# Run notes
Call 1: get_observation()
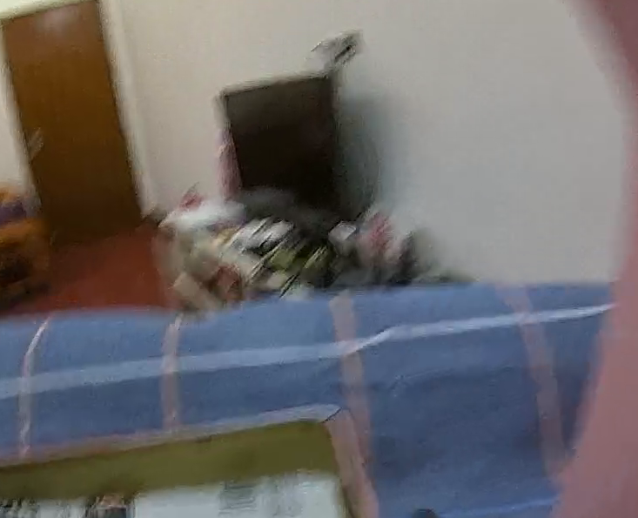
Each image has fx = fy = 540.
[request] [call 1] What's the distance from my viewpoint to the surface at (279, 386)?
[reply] 0.8 feet.
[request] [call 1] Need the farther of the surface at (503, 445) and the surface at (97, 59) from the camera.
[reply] The surface at (97, 59).
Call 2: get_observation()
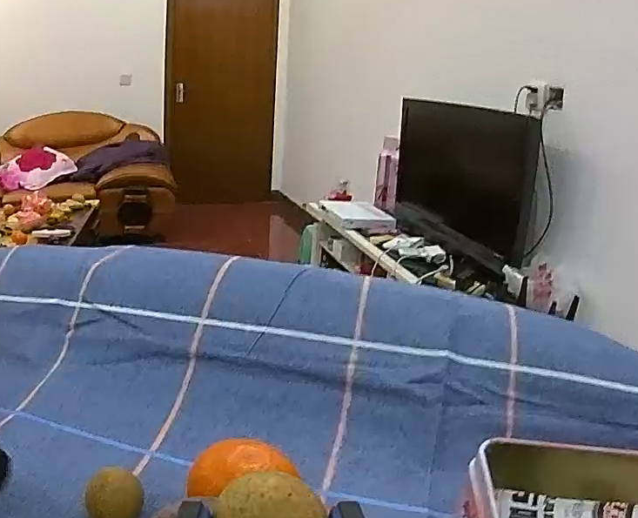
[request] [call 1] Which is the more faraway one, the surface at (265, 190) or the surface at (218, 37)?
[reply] The surface at (218, 37).
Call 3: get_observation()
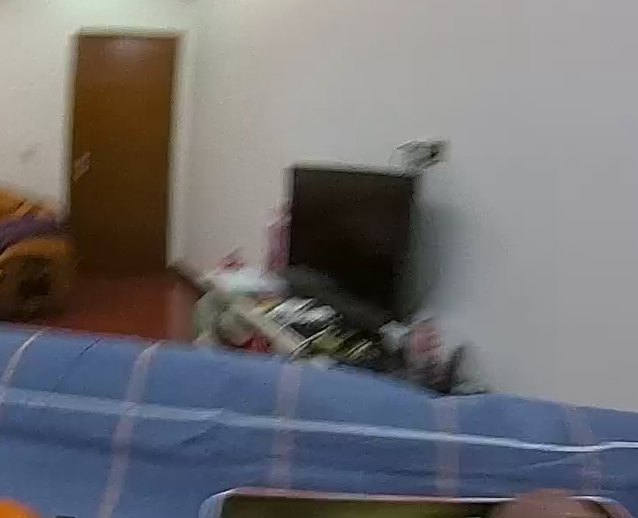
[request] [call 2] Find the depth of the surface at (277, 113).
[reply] 14.4 feet.
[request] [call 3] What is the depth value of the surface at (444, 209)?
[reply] 5.3 feet.
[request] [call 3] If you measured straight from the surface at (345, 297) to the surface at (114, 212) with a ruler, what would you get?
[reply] 9.7 feet.
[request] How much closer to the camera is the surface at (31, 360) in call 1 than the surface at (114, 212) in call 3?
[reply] 12.7 feet.
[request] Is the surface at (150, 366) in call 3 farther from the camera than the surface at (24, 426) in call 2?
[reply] Yep.
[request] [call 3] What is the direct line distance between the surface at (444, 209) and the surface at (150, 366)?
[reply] 4.6 feet.
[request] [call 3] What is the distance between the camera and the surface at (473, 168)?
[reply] 4.9 feet.
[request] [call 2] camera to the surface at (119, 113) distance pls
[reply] 12.9 feet.
